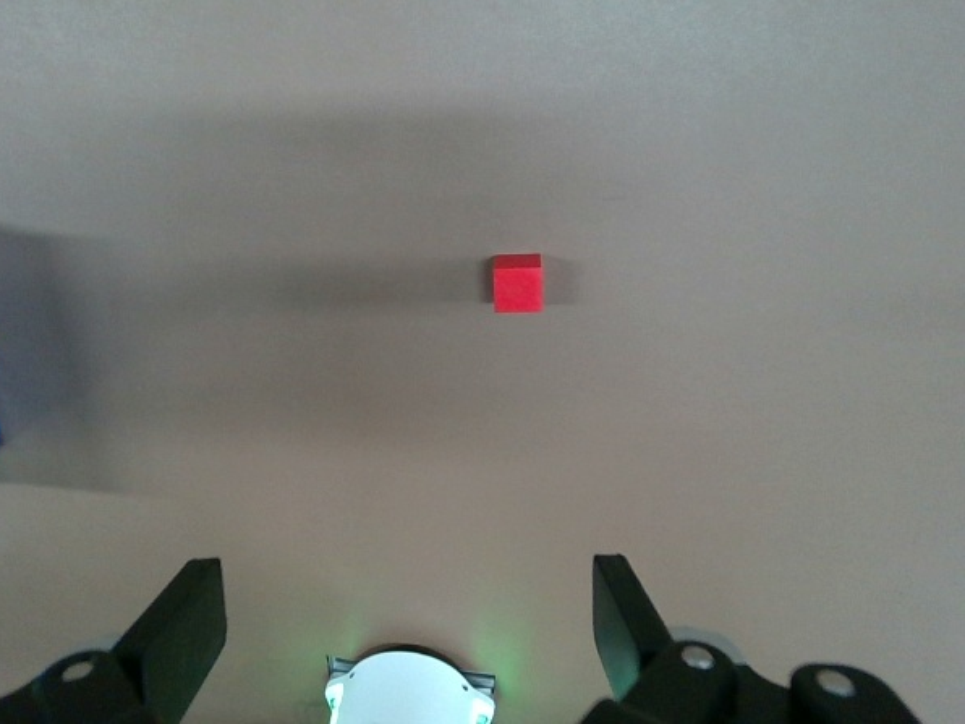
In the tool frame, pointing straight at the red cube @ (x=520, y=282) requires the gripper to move up.
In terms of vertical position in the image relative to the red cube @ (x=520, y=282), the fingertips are further down.
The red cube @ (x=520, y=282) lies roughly 32 cm from the fingertips.
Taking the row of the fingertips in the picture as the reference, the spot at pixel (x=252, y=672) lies below it.
